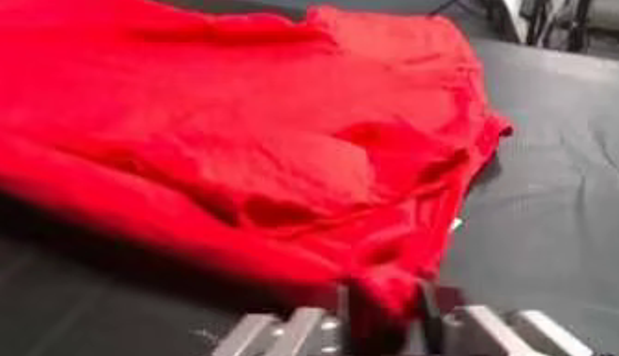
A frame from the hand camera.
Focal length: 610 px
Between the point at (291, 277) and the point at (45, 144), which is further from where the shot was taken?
The point at (45, 144), by depth.
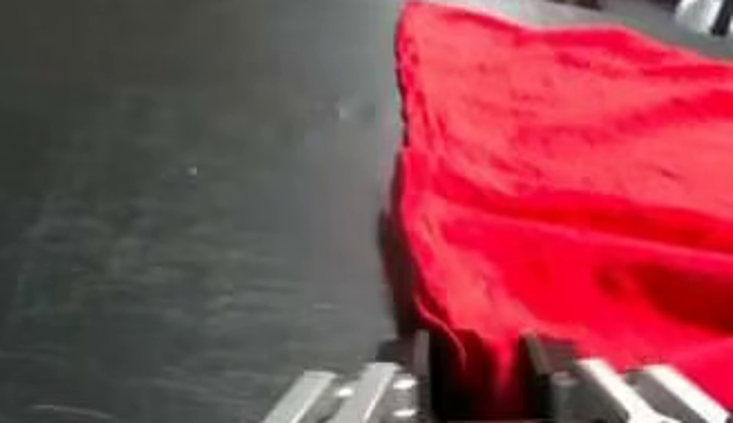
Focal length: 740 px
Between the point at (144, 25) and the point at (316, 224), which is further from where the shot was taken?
The point at (144, 25), by depth.
